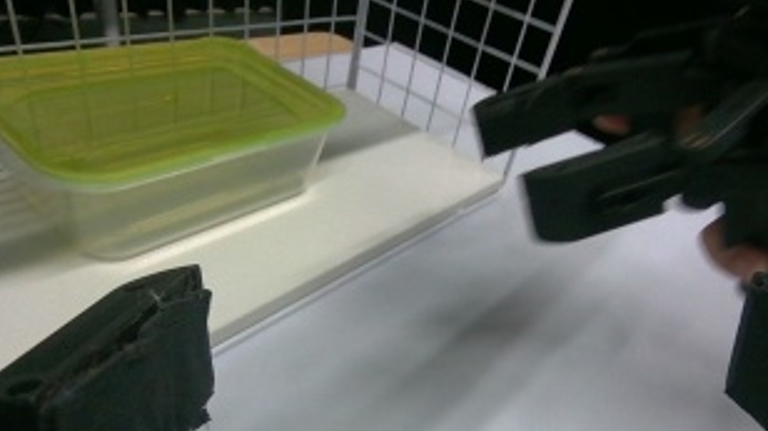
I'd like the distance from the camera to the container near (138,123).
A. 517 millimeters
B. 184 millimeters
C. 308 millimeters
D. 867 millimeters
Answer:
C
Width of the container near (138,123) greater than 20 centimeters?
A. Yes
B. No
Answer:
B
